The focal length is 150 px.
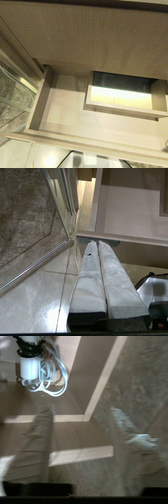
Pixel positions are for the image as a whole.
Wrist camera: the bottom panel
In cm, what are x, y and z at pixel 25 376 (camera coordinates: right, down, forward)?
(-11.3, -8.4, 27.8)

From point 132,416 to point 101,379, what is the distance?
0.126 metres

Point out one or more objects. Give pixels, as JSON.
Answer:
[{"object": "hair dryer", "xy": [29, 367]}]

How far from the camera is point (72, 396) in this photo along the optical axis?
1.204 feet

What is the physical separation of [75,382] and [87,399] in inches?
2.50

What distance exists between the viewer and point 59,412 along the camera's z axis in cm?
30.8

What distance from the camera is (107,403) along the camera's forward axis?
42.8 cm

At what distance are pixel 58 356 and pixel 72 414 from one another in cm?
12.7

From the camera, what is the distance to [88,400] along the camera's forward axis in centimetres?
31.8

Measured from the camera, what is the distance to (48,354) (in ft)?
1.001

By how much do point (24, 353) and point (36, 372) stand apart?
4.0 centimetres

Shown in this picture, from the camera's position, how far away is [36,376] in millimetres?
288

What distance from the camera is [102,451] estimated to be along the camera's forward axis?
302 millimetres

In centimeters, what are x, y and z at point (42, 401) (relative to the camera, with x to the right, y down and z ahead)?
(-9.0, -4.1, 31.8)

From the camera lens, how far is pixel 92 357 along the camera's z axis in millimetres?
303
